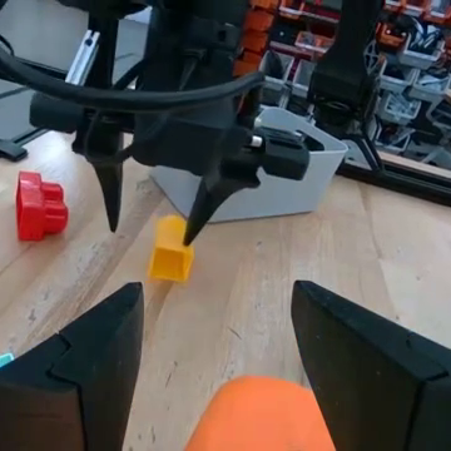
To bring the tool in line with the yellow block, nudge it left.
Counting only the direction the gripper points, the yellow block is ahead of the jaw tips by 19.1 cm.
